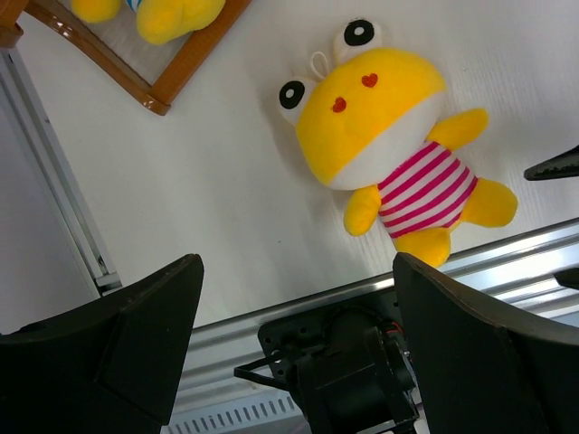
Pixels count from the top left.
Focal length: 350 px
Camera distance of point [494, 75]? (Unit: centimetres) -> The camera is 31.7 cm from point [494, 75].
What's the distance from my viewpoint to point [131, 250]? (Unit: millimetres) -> Its depth is about 380 mm.
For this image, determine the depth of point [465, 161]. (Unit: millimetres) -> Somewhere near 335 mm.
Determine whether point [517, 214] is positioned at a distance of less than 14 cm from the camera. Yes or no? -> no
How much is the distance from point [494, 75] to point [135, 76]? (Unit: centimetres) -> About 33.0 cm apart.
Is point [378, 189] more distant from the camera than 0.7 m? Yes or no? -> no
